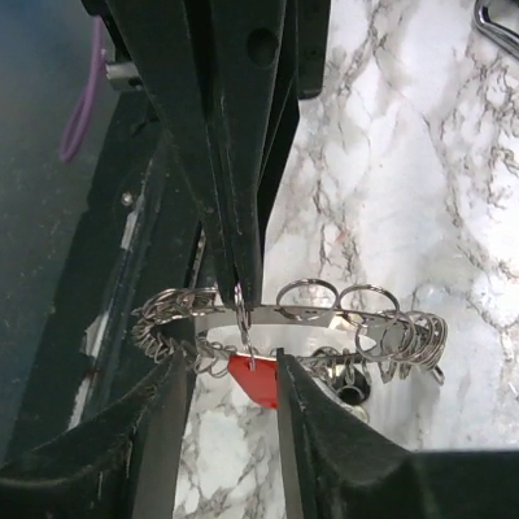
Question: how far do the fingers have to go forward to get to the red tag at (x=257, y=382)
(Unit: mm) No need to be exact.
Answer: 18 millimetres

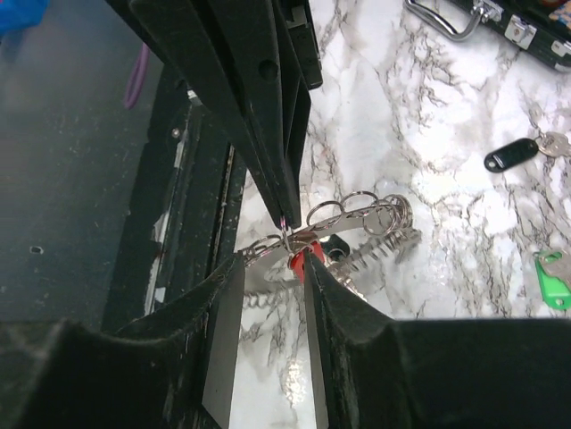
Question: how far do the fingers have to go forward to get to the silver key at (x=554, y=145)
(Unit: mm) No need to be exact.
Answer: 177 millimetres

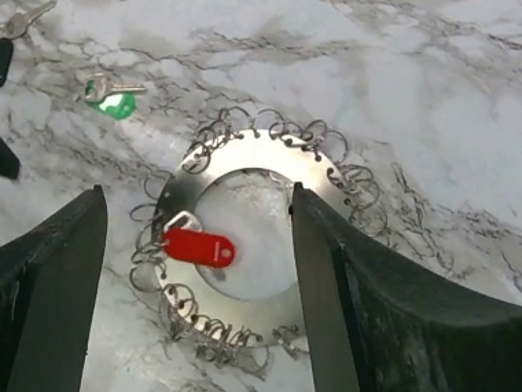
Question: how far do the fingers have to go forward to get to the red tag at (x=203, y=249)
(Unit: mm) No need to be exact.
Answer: 87 millimetres

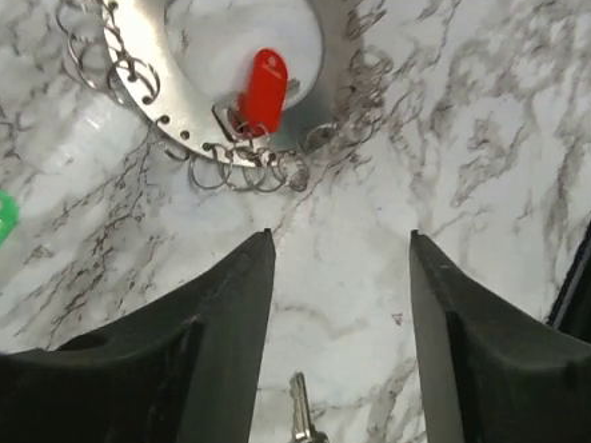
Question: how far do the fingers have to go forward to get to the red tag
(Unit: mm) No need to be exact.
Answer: 117 millimetres

